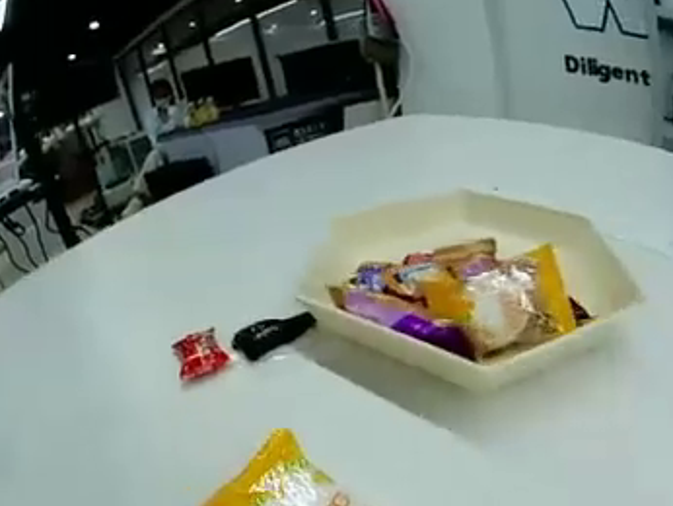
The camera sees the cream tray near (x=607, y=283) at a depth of 22 cm.
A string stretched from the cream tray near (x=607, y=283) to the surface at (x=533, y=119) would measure 249 cm.
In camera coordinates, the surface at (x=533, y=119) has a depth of 228 cm.
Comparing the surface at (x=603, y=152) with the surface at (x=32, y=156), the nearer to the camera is the surface at (x=603, y=152).
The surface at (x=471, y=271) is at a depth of 22 cm.
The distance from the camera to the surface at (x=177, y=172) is 254 cm.
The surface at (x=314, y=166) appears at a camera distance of 66 cm.
